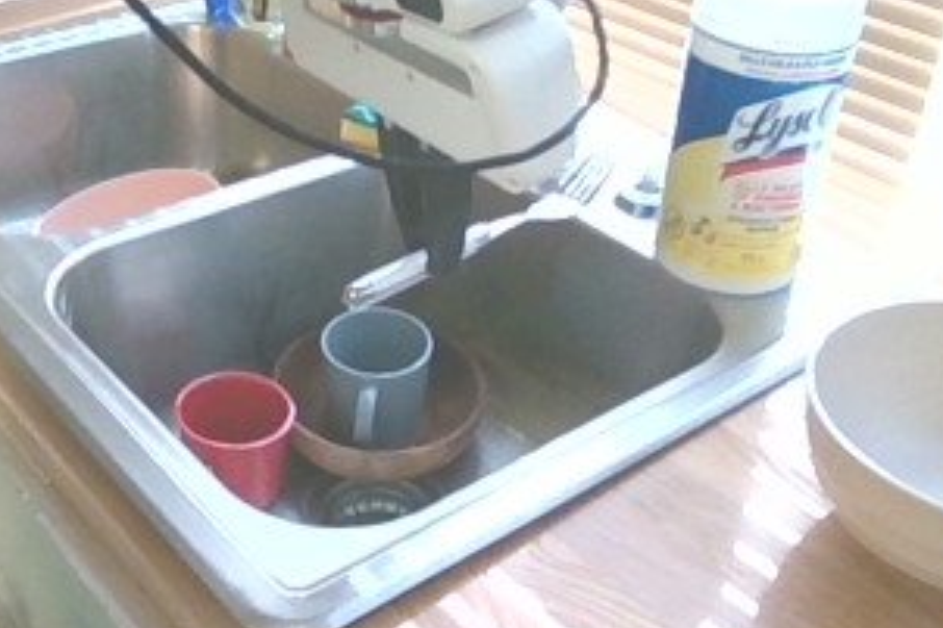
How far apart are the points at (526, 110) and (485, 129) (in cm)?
2.9
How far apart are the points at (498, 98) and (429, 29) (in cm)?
4.3
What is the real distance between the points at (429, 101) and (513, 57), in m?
0.072
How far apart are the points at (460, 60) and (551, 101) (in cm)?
4.5
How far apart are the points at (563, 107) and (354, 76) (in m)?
0.134
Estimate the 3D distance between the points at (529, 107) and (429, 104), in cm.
6.9
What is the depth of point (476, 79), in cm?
53.7
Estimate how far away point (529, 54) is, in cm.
51.2
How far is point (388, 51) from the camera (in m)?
0.584
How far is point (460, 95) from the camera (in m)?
0.549
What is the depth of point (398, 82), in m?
0.591
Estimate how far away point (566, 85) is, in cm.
52.7
